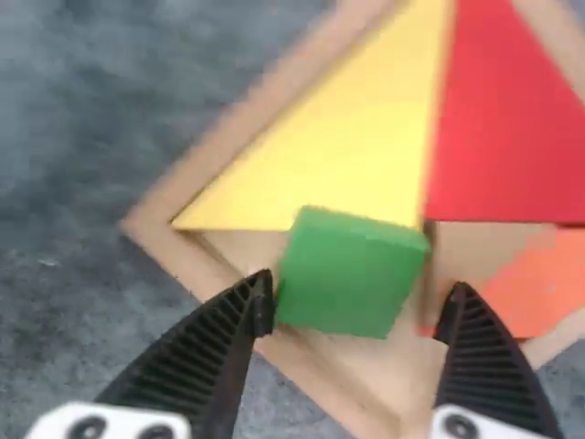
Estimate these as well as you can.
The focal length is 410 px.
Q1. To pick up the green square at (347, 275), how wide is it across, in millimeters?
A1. 37 mm

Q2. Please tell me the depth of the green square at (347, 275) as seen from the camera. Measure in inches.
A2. 4.5 in

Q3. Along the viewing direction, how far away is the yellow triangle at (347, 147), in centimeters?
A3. 11.4 cm

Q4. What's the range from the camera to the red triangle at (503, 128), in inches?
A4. 4.4 in

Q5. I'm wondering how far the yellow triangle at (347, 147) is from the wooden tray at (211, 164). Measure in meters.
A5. 0.037 m

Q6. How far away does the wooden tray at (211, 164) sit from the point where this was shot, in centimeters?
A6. 11.2 cm

